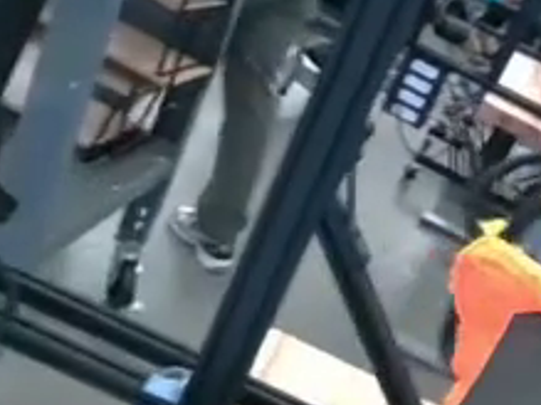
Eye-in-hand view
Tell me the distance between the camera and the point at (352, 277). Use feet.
1.9 feet

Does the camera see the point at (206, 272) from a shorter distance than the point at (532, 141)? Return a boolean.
false

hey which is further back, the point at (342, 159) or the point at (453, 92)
the point at (453, 92)

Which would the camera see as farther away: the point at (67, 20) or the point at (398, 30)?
the point at (67, 20)

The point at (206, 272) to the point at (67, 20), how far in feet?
4.0 feet

